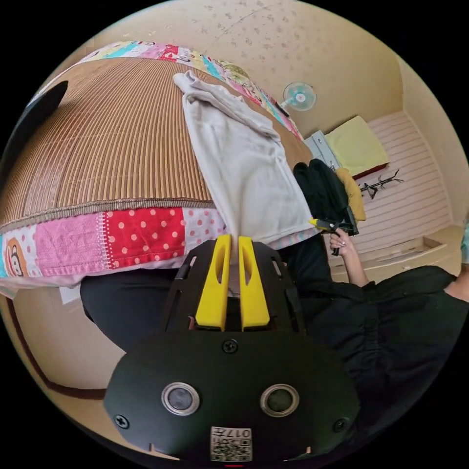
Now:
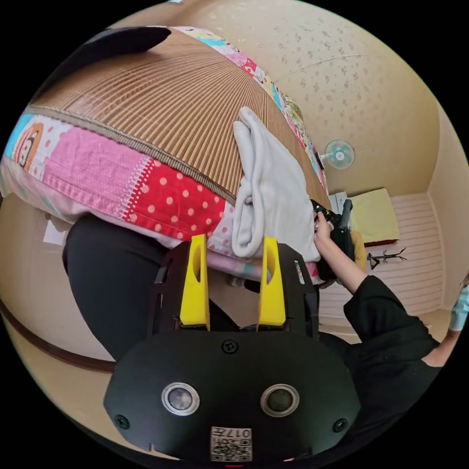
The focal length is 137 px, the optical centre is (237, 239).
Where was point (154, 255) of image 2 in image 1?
[145, 281]
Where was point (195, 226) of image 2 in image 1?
[166, 245]
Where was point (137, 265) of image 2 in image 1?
[136, 295]
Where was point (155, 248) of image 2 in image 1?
[145, 275]
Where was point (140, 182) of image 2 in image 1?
[106, 237]
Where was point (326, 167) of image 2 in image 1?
[291, 113]
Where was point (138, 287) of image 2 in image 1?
[144, 311]
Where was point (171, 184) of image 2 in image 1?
[129, 224]
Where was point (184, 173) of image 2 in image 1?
[134, 207]
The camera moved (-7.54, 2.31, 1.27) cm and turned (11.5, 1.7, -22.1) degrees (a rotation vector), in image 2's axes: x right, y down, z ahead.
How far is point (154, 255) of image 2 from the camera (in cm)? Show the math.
Match in image 1: (145, 281)
Lens distortion: too large to triangulate
Depth ≈ 18.3 cm
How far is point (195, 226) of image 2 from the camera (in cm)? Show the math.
Match in image 1: (166, 245)
Lens distortion: too large to triangulate
Depth ≈ 22.1 cm
